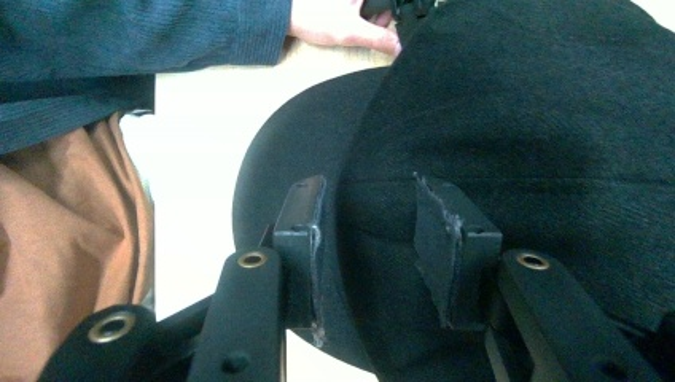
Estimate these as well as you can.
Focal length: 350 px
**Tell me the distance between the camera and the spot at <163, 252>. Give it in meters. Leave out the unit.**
0.328

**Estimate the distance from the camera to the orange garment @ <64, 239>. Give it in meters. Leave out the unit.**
0.300

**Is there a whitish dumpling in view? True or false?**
False

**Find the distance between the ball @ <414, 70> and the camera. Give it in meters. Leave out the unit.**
Not in view

